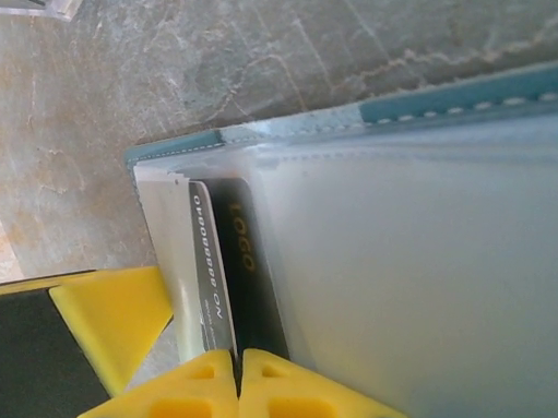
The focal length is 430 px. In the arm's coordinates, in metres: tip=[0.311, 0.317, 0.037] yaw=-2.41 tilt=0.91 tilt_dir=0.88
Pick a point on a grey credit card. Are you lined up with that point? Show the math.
Grey credit card: pixel (216, 317)
Spot straight below the gripper: (266, 354)
Offset right in the image ≈ -0.015 m
Offset up in the image ≈ 0.003 m
Image right, in the arm's axes = (cos(yaw), sin(yaw)) = (cos(-2.41), sin(-2.41)) = (-0.744, -0.668)
Image up, in the arm's axes = (-sin(yaw), cos(yaw)) = (0.668, -0.744)
Move = offset right × image right + offset up × image up = -0.015 × (-0.744, -0.668) + 0.003 × (0.668, -0.744) = (0.013, 0.008) m
Goal = tip + move = (0.311, 0.317) + (0.013, 0.008) = (0.324, 0.325) m
Distance to move = √(0.013² + 0.008²) = 0.015 m
Lined up (within 0.02 m)? 0.015 < 0.02, so yes
